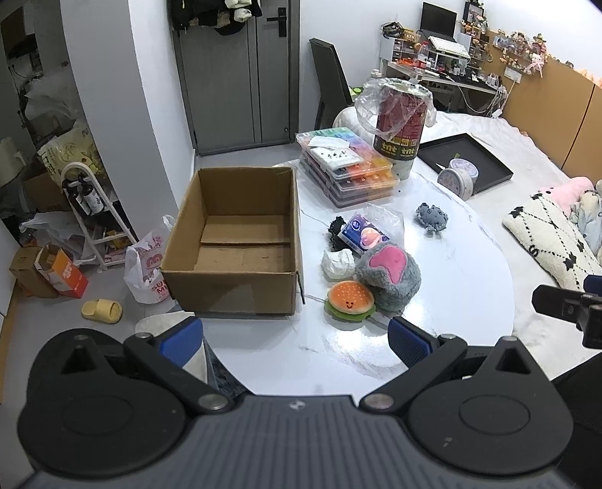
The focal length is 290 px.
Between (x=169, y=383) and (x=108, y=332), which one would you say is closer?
(x=169, y=383)

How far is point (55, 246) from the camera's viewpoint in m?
0.985

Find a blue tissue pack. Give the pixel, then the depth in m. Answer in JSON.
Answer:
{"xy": [362, 234], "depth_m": 0.425}

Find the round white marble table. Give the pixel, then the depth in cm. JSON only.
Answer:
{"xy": [433, 286], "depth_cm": 40.3}

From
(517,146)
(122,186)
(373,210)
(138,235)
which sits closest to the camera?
(373,210)

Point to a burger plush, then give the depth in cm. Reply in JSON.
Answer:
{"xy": [350, 301], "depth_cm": 34.7}

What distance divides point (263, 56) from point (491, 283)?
71.79 inches

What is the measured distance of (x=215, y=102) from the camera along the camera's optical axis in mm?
1716

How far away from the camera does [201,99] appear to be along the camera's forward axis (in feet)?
5.468

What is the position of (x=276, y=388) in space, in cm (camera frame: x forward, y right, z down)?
(30.2, -2.9, 16.9)

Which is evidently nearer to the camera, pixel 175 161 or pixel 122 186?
pixel 122 186

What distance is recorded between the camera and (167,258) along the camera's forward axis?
304 mm

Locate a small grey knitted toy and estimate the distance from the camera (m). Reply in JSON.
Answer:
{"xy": [432, 217], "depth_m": 0.484}

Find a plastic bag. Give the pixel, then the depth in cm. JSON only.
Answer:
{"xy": [400, 126], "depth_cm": 46.7}

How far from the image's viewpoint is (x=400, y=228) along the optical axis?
0.443 m

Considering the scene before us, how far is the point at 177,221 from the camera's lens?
1.104 feet

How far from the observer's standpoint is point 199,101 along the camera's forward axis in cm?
167.7

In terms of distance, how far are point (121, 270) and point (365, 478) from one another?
5.022 ft

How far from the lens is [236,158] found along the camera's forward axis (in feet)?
6.367

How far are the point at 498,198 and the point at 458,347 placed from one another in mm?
1234

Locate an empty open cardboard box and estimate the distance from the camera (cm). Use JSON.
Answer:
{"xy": [238, 240], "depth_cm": 44.4}

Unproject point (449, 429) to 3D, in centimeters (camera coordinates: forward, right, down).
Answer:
(4.5, 3.2, 3.9)

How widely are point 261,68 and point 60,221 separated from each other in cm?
152.8
